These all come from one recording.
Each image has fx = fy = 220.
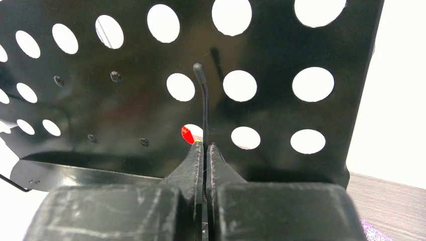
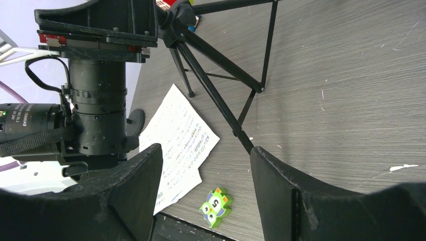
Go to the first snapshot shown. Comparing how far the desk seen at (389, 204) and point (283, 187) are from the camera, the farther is the desk seen at (389, 204).
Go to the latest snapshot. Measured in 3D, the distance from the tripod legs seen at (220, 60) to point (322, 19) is 0.218 m.
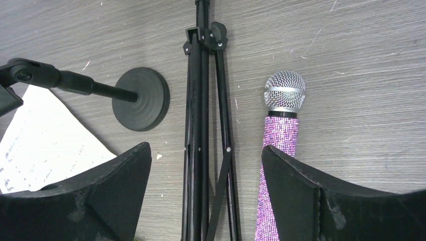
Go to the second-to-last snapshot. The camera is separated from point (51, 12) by 0.170 m.
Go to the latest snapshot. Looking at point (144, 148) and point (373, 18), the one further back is point (373, 18).
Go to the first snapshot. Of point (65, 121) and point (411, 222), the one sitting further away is point (411, 222).
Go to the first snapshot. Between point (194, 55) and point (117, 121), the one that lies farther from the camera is point (117, 121).
